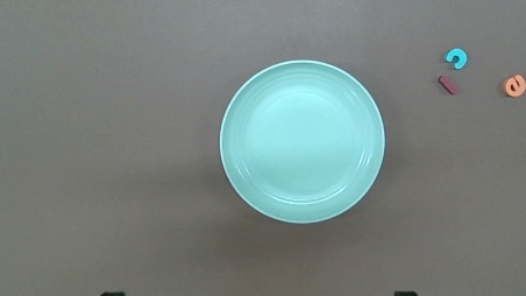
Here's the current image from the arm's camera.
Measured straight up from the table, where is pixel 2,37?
0 millimeters.

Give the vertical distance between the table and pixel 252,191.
18 millimeters.

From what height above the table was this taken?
557 millimeters.

